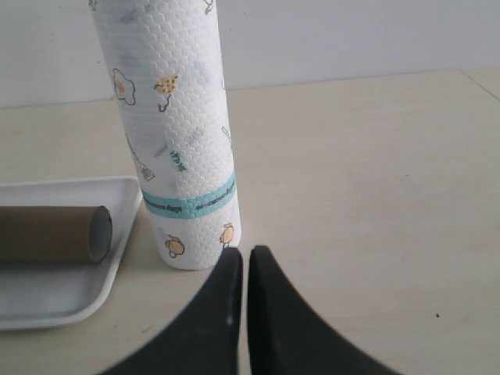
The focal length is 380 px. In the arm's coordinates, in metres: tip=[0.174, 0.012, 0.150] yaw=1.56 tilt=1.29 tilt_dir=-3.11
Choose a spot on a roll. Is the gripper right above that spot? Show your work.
Roll: pixel (176, 132)
Going straight down, the gripper lands: below the picture
Offset right in the picture ≈ -0.054 m
Offset up in the picture ≈ 0.155 m
Picture right, in the arm's axes = (cos(yaw), sin(yaw)) = (cos(1.56), sin(1.56)) = (0.011, 1.000)
Picture up, in the arm's axes = (-sin(yaw), cos(yaw)) = (-1.000, 0.011)
Move = offset right × picture right + offset up × picture up = -0.054 × (0.011, 1.000) + 0.155 × (-1.000, 0.011) = (-0.156, -0.052) m
New position = tip + move = (0.174, 0.012) + (-0.156, -0.052) = (0.018, -0.040) m
Distance to move = √((-0.156)² + (-0.052)²) = 0.164 m
Lined up (within 0.02 m)? 0.164 ≥ 0.02, so no
